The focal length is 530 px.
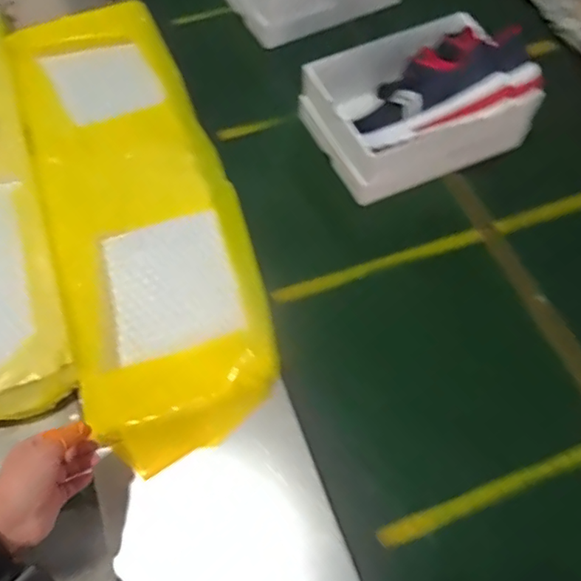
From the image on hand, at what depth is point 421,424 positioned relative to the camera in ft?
2.75

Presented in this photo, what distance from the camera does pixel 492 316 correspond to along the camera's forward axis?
2.794 ft

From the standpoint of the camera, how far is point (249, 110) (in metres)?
1.29

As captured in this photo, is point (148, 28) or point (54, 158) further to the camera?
point (148, 28)

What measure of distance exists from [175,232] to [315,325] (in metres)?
0.27

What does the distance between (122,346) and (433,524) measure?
46.9 cm

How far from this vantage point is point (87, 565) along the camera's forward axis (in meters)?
1.27

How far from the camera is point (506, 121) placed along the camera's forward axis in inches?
34.34

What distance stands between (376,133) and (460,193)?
171 mm

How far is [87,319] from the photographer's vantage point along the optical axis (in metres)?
0.74

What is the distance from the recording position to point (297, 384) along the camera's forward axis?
2.855ft

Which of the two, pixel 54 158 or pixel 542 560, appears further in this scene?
pixel 54 158

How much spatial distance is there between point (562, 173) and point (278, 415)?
651 mm

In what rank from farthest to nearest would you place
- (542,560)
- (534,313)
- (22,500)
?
(534,313) → (542,560) → (22,500)

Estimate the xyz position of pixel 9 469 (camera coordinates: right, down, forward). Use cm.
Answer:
(-25.3, 16.2, 46.4)

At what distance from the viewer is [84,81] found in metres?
1.00

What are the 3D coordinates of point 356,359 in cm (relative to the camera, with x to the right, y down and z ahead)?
(10.9, 11.4, 88.5)

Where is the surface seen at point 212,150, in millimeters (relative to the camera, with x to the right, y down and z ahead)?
(-131, -235, 906)

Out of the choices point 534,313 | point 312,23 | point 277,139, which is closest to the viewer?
point 534,313

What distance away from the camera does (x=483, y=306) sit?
0.86 m

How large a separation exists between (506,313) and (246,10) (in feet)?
2.74

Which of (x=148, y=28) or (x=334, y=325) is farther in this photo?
(x=148, y=28)

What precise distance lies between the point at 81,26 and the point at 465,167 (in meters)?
0.77
